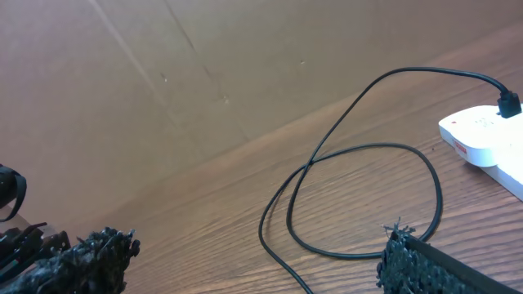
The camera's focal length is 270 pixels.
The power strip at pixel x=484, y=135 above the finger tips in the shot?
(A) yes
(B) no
A
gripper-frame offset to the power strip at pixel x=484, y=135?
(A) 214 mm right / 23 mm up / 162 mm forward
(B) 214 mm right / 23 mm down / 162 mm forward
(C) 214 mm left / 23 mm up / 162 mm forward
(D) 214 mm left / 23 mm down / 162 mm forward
B
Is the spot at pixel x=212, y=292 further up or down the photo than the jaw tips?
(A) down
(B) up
A
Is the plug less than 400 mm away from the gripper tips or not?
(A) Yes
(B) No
A
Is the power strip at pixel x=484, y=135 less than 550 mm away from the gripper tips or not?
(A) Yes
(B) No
A
